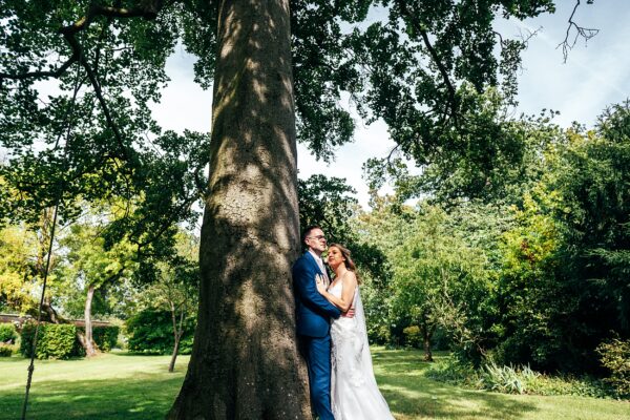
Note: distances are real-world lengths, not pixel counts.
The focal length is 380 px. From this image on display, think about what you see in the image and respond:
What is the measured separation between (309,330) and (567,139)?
96.2 ft

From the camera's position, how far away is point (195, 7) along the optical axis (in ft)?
30.3

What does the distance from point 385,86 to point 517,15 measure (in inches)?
131

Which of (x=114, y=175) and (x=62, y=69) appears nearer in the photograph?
(x=62, y=69)

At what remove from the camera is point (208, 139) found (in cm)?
993

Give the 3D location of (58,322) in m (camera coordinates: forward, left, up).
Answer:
(29.06, 19.40, -8.53)

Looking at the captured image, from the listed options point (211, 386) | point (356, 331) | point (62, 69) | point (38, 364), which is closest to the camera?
point (211, 386)

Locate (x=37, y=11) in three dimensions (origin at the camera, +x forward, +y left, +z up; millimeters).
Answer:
(7117, 5141, 3683)

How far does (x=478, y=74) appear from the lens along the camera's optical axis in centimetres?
940

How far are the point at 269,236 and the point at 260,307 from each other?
58 centimetres

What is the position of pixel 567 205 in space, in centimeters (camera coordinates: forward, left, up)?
(1203, -790, 15)

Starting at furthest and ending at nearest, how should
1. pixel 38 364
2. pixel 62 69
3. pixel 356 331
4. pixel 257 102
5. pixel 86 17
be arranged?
pixel 38 364, pixel 62 69, pixel 86 17, pixel 356 331, pixel 257 102

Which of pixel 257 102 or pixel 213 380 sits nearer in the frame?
pixel 213 380

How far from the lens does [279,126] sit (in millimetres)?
3699

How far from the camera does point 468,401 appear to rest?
9711mm

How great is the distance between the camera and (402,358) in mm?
22766

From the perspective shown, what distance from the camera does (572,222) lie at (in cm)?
1170

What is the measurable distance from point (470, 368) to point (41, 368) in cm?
2135

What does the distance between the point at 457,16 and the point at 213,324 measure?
9.54 meters

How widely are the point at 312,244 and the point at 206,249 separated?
1440mm

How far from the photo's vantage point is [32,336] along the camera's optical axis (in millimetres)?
26719

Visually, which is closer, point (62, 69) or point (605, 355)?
point (62, 69)

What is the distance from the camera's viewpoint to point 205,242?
330 cm
